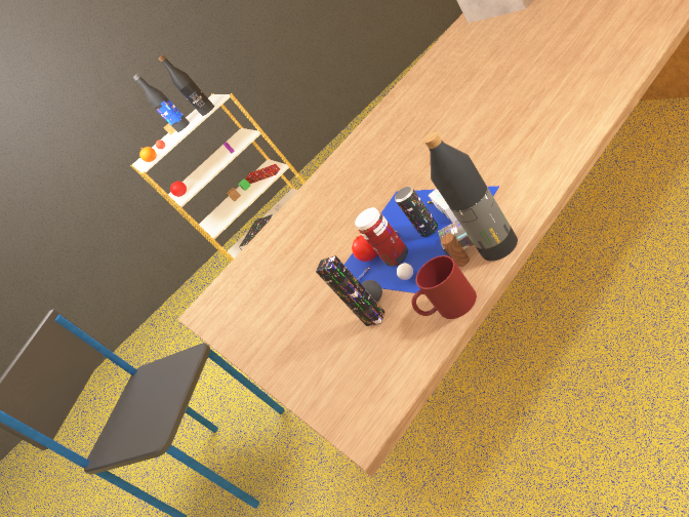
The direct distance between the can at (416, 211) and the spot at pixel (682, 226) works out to 0.99 m.
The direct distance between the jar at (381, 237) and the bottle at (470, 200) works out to 0.30 m.
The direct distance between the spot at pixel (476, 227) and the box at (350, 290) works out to 0.30 m.
